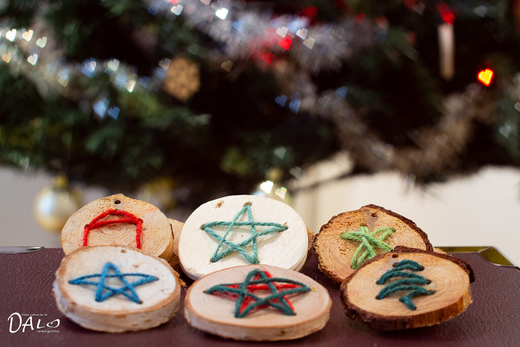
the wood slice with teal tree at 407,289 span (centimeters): 6
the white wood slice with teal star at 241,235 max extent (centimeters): 7
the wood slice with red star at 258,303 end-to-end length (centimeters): 7
